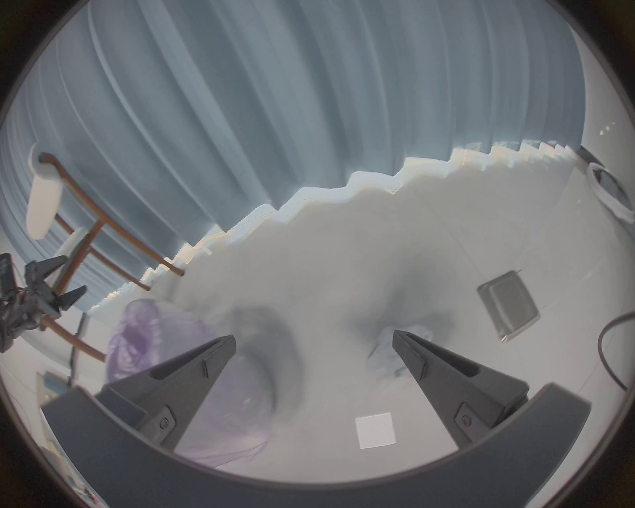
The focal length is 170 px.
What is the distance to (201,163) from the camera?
0.429 meters

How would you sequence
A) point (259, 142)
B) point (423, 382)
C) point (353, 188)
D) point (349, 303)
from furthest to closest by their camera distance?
point (353, 188)
point (259, 142)
point (349, 303)
point (423, 382)

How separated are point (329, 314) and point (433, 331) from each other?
0.199 m

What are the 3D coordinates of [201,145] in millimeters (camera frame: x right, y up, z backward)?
(-349, 332, -404)

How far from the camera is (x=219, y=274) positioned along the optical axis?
0.531 metres

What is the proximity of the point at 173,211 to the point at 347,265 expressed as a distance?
655mm

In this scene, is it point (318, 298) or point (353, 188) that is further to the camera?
point (353, 188)

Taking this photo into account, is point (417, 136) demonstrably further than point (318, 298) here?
Yes

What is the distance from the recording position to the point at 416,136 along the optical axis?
434 millimetres

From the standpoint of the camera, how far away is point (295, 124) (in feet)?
1.314

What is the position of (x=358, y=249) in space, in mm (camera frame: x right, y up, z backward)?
(100, 12, -404)

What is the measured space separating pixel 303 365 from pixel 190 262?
2.175ft

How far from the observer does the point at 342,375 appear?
0.258 metres

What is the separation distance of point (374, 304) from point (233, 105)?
57.1 centimetres

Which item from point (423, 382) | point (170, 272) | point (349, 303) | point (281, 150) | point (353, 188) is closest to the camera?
point (423, 382)

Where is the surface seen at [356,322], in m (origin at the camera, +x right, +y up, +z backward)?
(0.075, -0.129, -0.306)

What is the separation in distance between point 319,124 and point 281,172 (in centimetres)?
20.2

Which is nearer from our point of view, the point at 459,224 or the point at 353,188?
the point at 459,224

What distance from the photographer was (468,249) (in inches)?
11.87

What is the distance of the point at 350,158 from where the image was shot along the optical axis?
0.503 m

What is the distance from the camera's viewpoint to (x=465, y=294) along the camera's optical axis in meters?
0.256

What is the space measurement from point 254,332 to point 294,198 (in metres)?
0.461

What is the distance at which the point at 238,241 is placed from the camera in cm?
60.4
